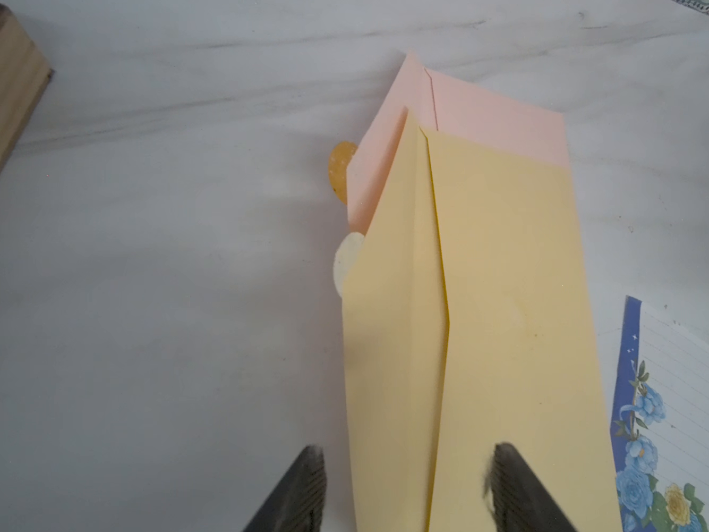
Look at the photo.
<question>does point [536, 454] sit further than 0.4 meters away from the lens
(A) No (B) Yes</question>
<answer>A</answer>
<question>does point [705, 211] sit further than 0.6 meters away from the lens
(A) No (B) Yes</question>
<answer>A</answer>
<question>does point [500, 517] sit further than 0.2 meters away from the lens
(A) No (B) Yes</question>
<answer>A</answer>
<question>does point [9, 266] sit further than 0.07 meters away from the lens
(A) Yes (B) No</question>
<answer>A</answer>
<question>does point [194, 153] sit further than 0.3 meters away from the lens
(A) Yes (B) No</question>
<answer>B</answer>
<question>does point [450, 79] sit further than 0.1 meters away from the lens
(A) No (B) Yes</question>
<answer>B</answer>
